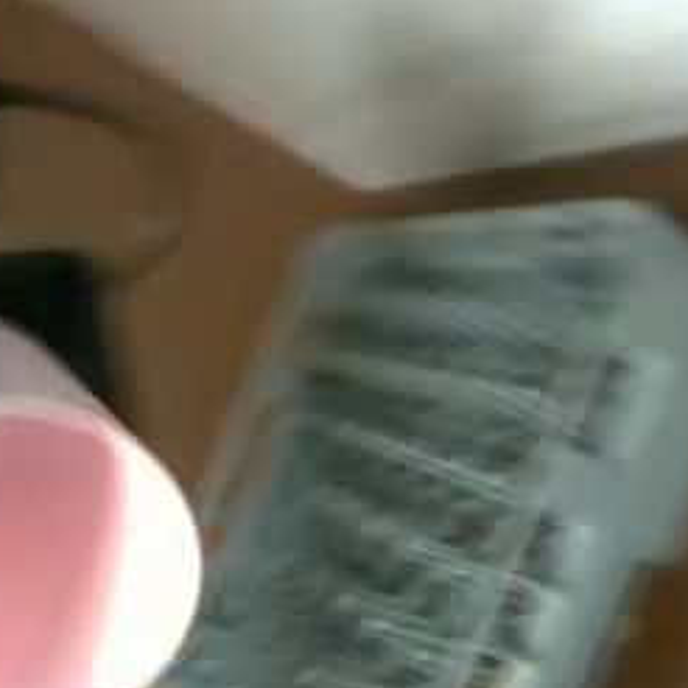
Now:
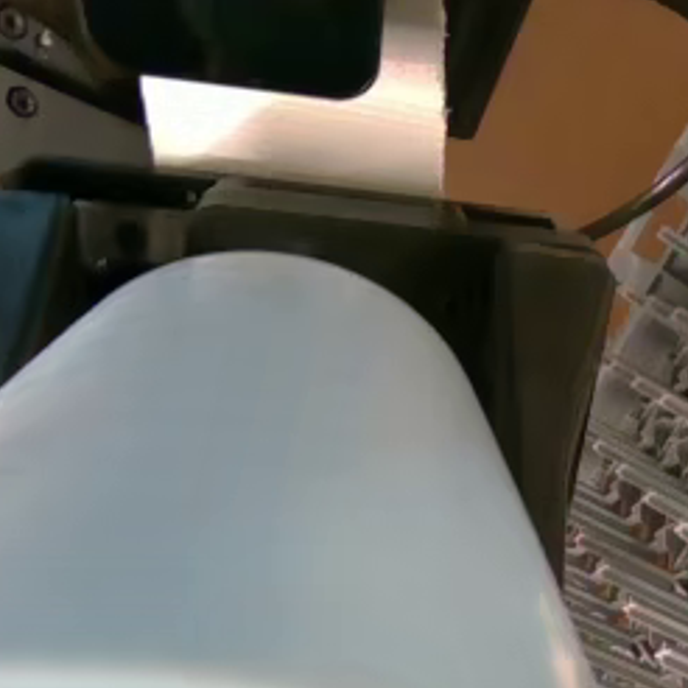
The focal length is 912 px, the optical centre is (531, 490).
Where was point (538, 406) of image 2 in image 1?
moved
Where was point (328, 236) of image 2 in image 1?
moved
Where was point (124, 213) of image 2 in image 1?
moved
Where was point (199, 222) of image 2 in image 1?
moved
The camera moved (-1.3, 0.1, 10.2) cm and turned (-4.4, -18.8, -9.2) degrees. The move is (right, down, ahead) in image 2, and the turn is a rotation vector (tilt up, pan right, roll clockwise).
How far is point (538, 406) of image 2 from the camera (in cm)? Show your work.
Match in image 1: it moved, so can't triangulate
Estimated depth: about 14.3 cm
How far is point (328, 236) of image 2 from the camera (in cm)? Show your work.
Match in image 1: it moved, so can't triangulate
Estimated depth: about 14.9 cm
